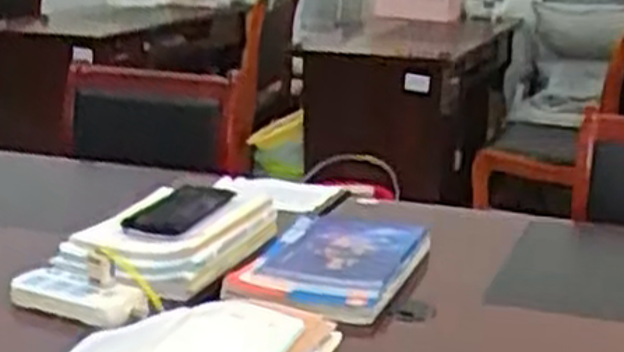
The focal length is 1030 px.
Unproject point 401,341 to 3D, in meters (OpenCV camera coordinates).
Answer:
(0.114, 0.212, 1.314)

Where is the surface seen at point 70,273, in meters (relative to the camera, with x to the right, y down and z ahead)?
(-0.332, 0.134, 1.457)

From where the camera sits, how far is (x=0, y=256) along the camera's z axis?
4.998 ft

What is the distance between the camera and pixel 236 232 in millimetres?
1669

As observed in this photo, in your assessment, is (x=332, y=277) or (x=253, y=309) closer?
(x=253, y=309)

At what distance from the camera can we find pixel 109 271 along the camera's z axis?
144.2 centimetres

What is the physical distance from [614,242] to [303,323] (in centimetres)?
63.4

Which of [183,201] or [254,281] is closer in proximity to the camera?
[254,281]

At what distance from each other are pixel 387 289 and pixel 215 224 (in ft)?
1.33

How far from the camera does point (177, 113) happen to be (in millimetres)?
2405

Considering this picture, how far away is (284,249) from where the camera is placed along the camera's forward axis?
154.0cm

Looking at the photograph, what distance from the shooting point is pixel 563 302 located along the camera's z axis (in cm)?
159.6

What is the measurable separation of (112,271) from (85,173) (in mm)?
631

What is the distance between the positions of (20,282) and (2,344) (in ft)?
0.29

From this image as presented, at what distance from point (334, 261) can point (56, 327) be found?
1.260ft

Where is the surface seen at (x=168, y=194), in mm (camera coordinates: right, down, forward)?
(-244, 32, 1783)

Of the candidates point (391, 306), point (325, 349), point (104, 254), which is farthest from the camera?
point (104, 254)

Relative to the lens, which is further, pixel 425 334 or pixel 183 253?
pixel 183 253

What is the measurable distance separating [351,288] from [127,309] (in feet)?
0.97

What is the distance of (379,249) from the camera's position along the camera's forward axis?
1.52 metres

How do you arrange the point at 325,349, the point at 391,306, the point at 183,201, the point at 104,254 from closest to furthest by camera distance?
the point at 325,349 < the point at 391,306 < the point at 104,254 < the point at 183,201

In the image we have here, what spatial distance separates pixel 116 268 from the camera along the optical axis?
1.45 metres

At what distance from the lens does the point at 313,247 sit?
58.89 inches
